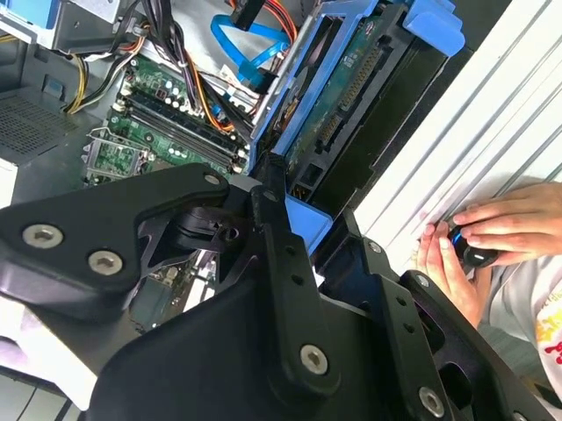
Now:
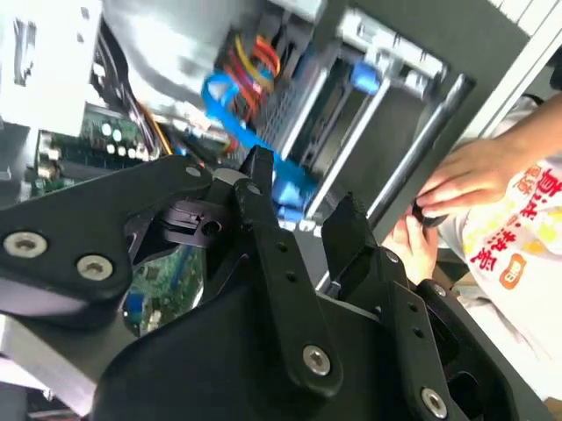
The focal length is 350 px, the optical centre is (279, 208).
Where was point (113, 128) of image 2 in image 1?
[174, 86]
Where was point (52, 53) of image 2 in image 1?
out of view
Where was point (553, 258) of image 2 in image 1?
out of view
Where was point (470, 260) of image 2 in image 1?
[544, 349]
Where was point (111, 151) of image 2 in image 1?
[168, 102]
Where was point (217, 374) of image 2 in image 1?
on the gripper
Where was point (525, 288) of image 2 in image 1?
out of view
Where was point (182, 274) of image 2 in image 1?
hidden
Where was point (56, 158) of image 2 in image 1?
[126, 96]
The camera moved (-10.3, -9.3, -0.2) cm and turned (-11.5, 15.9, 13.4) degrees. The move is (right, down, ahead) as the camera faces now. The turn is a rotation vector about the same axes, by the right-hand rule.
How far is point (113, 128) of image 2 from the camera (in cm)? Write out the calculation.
Same point in image 1: (174, 86)
Lens distortion: small
Corrected for the turn = (174, 86) rotated by (11.5, -15.9, -13.4) degrees = (-6, 22)
Parallax in x = -6 - 113 = -119 px
Pixels from centre = -6 - 279 = -285 px
Depth = (focal length * move right - pixels from centre * move ahead) / parallax = (350 * (-10.3) - (-285) * (-0.2)) / (-119) = (-3605 - 57) / (-119) = -3662 / (-119) = 30.8 cm
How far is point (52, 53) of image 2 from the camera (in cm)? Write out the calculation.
Same point in image 1: out of view, so can't triangulate
Depth ~ 14.2 cm
